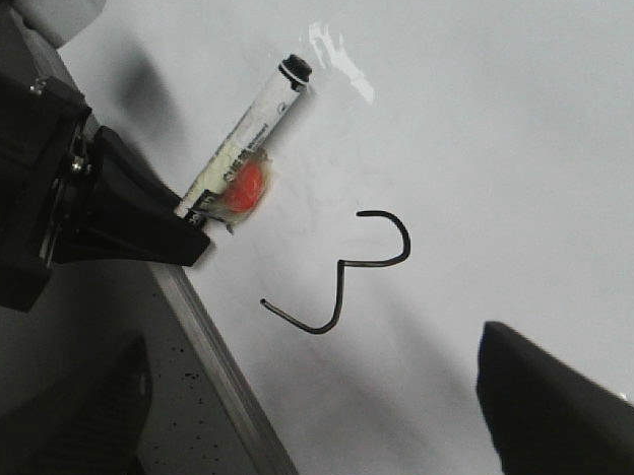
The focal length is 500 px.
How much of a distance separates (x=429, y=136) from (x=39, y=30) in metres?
0.168

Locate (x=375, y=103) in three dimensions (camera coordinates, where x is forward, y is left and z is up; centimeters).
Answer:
(24.2, -2.9, 6.6)

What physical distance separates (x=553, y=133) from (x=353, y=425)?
0.533 feet

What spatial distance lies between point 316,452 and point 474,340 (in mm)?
102

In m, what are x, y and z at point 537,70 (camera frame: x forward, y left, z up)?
(0.206, -0.092, 0.069)

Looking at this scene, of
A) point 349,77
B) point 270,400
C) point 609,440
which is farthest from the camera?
point 270,400

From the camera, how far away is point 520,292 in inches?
8.25

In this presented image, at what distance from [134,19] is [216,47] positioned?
77 mm

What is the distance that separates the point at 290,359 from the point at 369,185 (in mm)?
101

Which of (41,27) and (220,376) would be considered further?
(220,376)

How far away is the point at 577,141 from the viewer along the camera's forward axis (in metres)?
0.199

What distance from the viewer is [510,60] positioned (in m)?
0.211

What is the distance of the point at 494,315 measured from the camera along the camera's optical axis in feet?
0.704

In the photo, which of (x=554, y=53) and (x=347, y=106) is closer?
(x=554, y=53)

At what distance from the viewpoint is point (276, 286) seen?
0.269 meters

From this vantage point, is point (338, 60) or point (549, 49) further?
point (338, 60)

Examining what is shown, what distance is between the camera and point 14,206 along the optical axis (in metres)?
0.189

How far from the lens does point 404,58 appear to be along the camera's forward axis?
0.235 m

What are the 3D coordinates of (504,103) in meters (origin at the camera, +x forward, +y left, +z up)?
(0.213, -0.080, 0.058)

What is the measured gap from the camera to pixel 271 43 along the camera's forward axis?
0.272 meters

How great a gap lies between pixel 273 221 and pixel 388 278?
7.2 cm

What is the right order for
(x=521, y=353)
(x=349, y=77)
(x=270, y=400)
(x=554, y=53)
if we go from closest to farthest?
(x=521, y=353) < (x=554, y=53) < (x=349, y=77) < (x=270, y=400)

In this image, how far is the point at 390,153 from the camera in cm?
23.8
